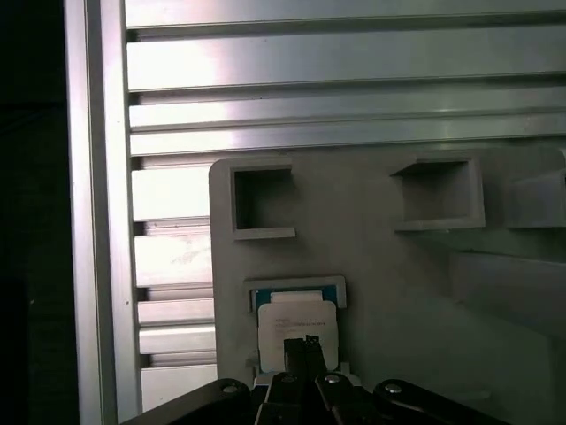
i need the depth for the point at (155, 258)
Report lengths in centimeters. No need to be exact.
21 centimeters.
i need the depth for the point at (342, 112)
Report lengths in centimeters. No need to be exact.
22 centimeters.
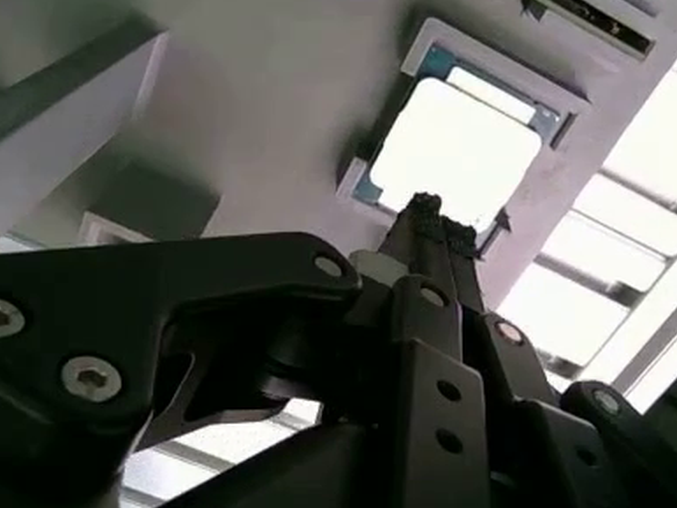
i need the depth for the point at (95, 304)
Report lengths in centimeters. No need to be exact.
8 centimeters.
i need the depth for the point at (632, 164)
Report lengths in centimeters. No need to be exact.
23 centimeters.
